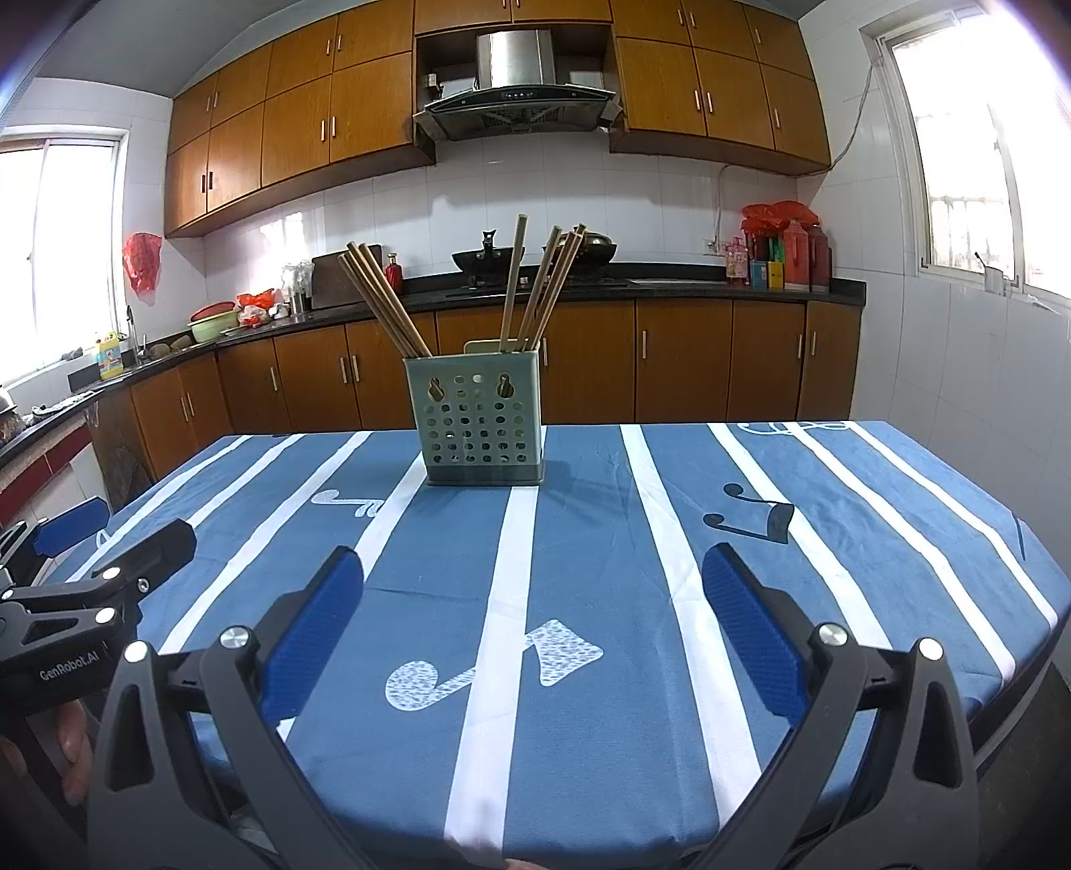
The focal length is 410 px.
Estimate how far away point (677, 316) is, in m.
1.476
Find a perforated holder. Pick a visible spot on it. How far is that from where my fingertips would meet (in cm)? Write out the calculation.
Where the fingertips would meet: pixel (537, 549), depth: about 12.9 cm
Perforated holder: pixel (474, 400), depth: about 39.9 cm
Ahead = object depth - fingertip depth = 39.9 - 12.9 = 27.0 cm
Right of the fingertips: about -6.0 cm
Down from the fingertips: about -7.1 cm
Total distance = sqrt(ahead^2 + right^2 + down^2) = sqrt(27.0^2 + (-6.0)^2 + (-7.1)^2) = 28.6 cm
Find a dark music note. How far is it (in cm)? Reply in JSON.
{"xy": [778, 518], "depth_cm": 33.8}
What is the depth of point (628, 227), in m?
1.847
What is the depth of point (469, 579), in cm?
30.1
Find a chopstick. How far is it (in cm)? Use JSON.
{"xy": [526, 324], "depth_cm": 35.4}
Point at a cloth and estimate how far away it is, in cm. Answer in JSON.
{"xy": [533, 684], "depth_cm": 21.0}
